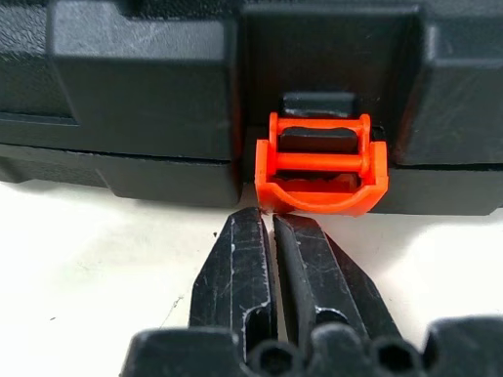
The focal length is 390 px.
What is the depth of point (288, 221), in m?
0.09
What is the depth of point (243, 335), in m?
0.06
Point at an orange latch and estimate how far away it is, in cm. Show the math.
Location: (355, 185)
Edge pixels: (320, 212), (322, 119)
Apparent size = sqrt((322 - 320)**2 + (212 - 119)**2) = 93 px
True size ~ 2.1 cm
Distance = focal length * true size / apparent size = 390 * 2.1 / 93 = 8.8 cm
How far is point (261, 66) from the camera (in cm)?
8.4
